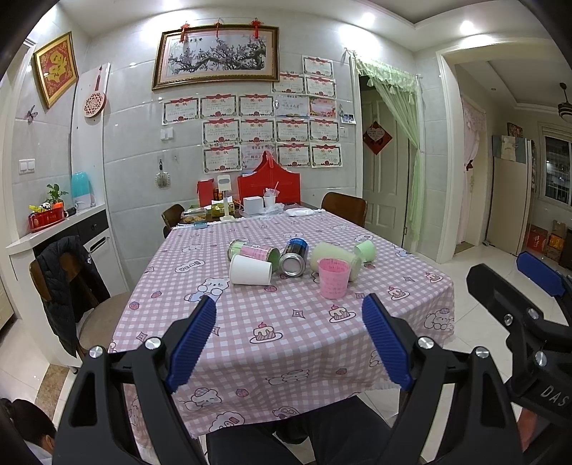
Query: An arrow in the image starts at the blue can near <295, 257> and ends at the doorway. Ignoring vertical movement, which way does it point, right or left?
Result: Right.
Query: With y measured upward from the image's bottom edge, which of the doorway or the white paper cup near <250, 275> comes first when sorting by y ascending?
Result: The white paper cup.
Query: Should I advise someone starting from the white paper cup near <250, 275> to search to the right in the image for the doorway?
Result: Yes.
Query: To bring the camera into contact with one of the cream cup near <336, 253> or the doorway, which needs more travel?
Result: The doorway.
Query: If the small green cup near <365, 250> and the white paper cup near <250, 275> swapped places, which one would move leftward in the picture, the white paper cup near <250, 275> or the small green cup near <365, 250>?
Result: The small green cup.
